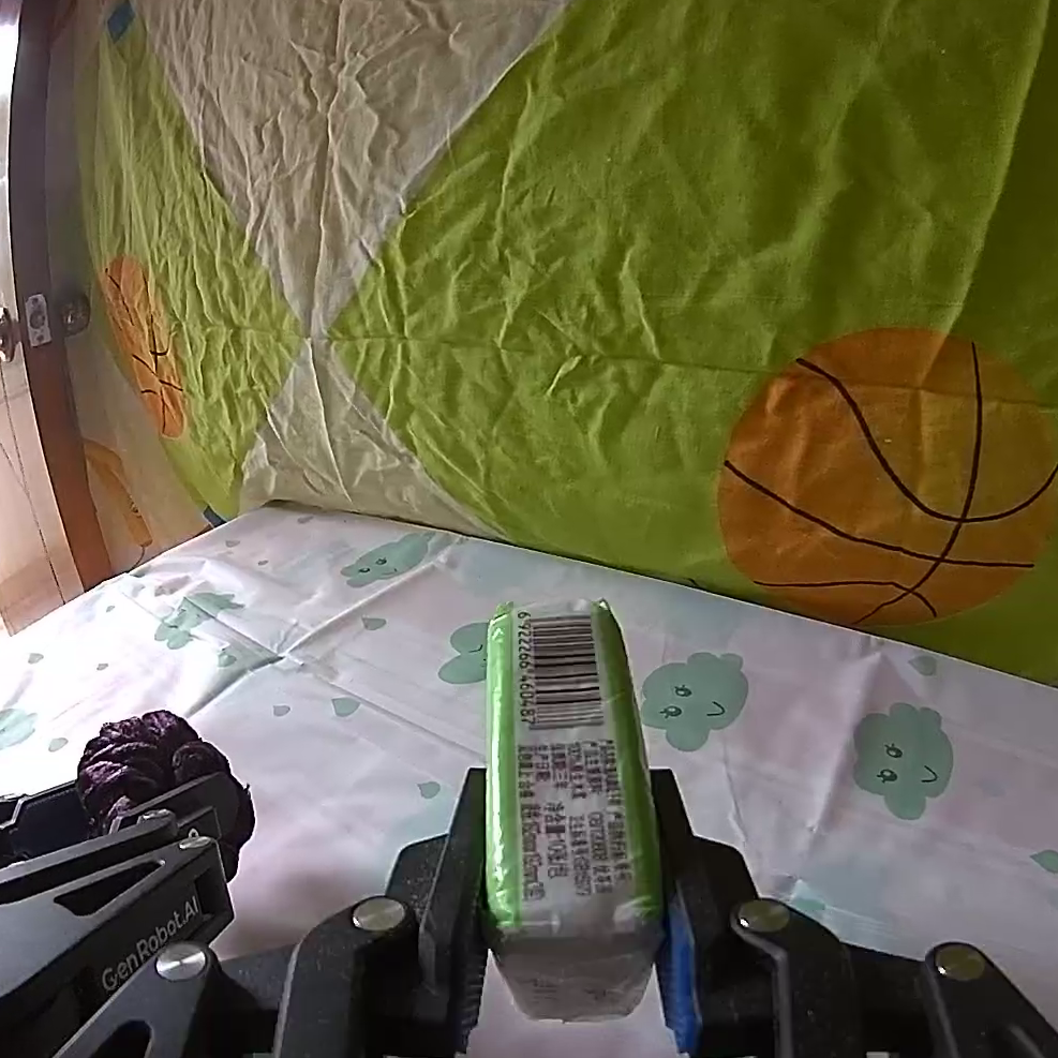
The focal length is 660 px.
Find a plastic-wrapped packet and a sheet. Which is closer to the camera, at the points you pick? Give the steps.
Plastic-wrapped packet: at (570, 826), depth ≈ 9.1 cm
Sheet: at (917, 798), depth ≈ 21.5 cm
Comparison: 9.1 < 21.5
Closer to the camera: plastic-wrapped packet
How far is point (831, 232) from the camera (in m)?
0.20
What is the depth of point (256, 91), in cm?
27.3
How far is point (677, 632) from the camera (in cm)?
31.5
